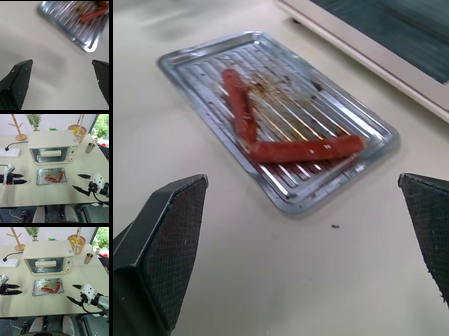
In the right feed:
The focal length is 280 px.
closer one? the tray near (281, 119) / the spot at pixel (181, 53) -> the tray near (281, 119)
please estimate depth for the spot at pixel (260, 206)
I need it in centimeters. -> 21.1 cm
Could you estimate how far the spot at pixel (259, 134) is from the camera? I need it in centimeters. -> 25.6 cm
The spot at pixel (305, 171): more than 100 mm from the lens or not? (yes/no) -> yes
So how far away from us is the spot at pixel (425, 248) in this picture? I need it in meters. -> 0.089 m
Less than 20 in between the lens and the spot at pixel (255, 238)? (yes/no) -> yes
